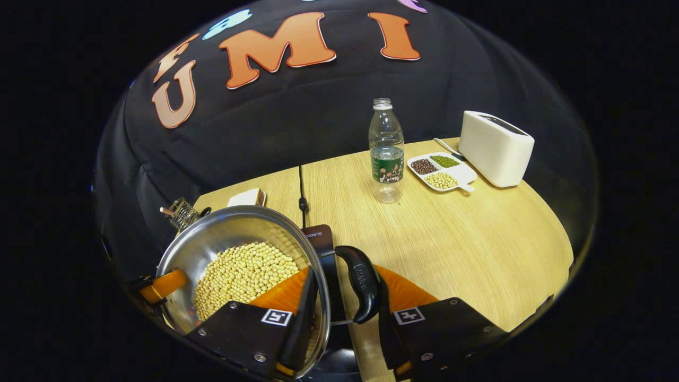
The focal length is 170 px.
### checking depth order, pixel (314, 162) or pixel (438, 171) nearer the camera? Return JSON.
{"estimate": "pixel (438, 171)"}

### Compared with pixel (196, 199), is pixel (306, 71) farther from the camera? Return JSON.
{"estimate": false}

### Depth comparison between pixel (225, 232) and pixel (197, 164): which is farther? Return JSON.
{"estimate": "pixel (197, 164)"}

